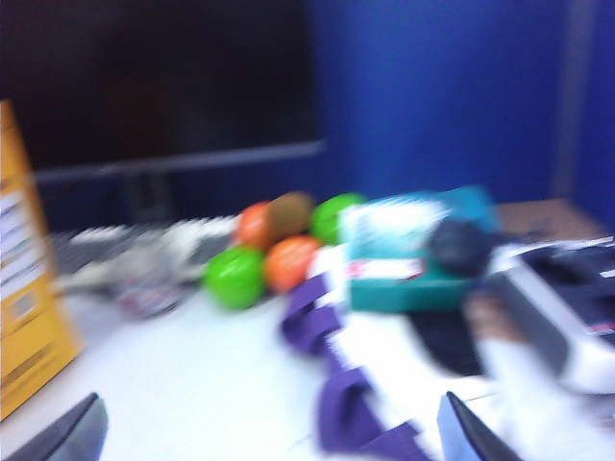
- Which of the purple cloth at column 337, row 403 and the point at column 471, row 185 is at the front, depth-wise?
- the purple cloth at column 337, row 403
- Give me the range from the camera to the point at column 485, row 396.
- 13.1 in
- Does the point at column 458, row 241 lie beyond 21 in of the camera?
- no
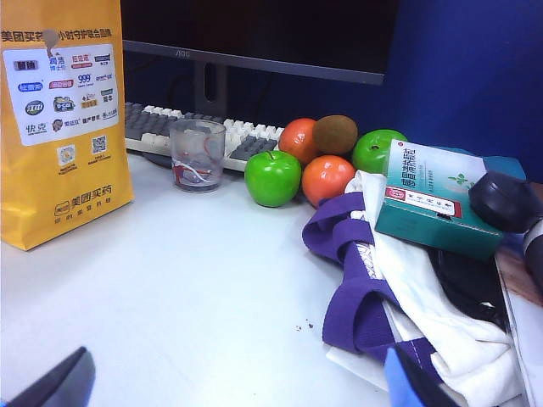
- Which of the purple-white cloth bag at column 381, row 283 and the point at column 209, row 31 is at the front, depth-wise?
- the purple-white cloth bag at column 381, row 283
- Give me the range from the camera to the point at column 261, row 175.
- 20.7 in
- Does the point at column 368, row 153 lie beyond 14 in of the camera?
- yes
